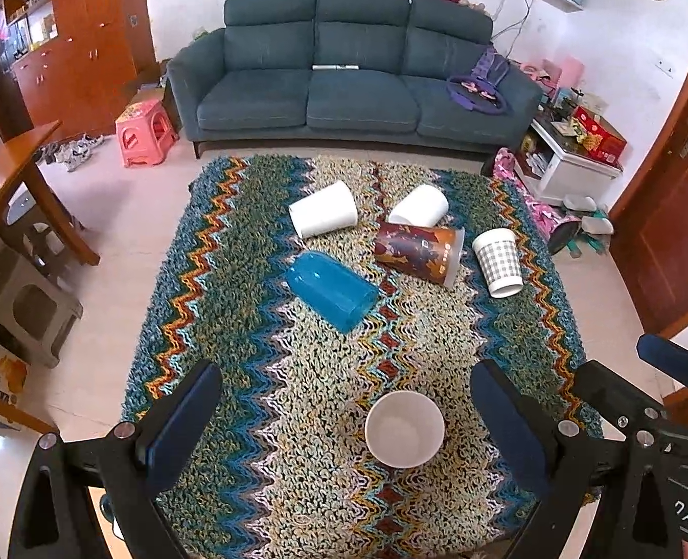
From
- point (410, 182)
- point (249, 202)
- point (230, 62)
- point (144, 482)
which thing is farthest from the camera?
point (230, 62)

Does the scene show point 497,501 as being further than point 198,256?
No

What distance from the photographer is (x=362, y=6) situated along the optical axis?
132.9 centimetres

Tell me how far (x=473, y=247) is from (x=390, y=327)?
0.184 meters

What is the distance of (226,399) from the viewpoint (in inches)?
12.66

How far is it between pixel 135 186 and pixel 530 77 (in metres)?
2.370

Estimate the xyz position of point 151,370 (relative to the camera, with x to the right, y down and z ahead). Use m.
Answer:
(-0.239, 0.113, 0.327)

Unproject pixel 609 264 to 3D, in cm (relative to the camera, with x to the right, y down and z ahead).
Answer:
(162.4, -8.3, 142.0)

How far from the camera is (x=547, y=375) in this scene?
36.3 centimetres

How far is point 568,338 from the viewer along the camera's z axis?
398 mm

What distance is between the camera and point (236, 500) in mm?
258

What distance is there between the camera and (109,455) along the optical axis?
0.178 ft

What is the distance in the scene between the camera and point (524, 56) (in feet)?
5.266

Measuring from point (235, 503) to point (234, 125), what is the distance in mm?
1577

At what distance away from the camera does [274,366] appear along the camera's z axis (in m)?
0.352

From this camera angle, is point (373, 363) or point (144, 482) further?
point (373, 363)

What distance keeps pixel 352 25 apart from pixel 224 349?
6.370ft
